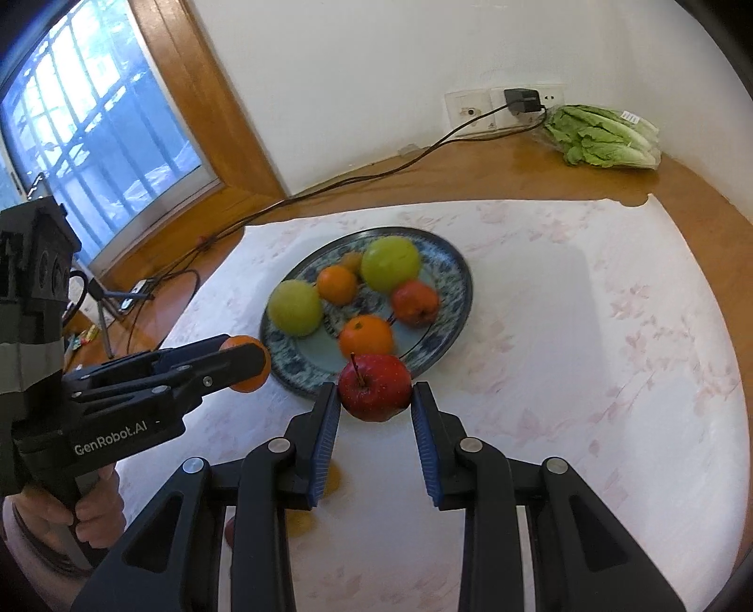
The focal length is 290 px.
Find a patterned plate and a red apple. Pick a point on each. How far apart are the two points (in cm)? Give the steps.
Patterned plate: at (307, 362), depth ≈ 21.1 cm
Red apple: at (375, 385), depth ≈ 10.8 cm
Offset in the image plane ≈ 5.3 cm
Depth offset = 21.1 - 10.8 = 10.3 cm
Distance = sqrt(offset in the image plane^2 + depth offset^2) = sqrt(5.3^2 + 10.3^2) = 11.6 cm
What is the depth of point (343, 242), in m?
0.280
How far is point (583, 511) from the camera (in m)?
0.046
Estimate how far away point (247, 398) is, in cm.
21.1
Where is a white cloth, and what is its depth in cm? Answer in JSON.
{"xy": [594, 353], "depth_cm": 14.8}
